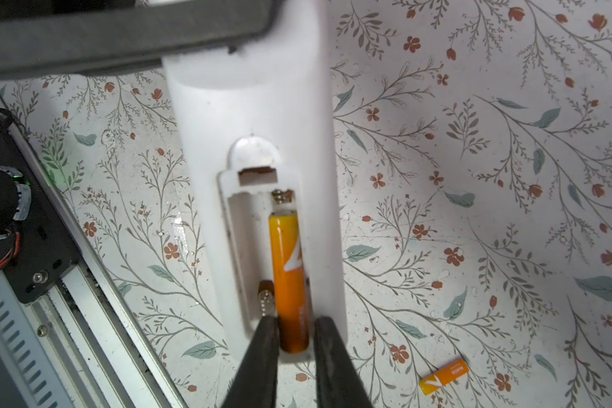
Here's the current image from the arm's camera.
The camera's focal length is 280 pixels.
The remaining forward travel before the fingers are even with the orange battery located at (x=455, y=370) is 0.079 m.
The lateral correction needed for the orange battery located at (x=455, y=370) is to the right.
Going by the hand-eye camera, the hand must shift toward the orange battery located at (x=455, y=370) down.
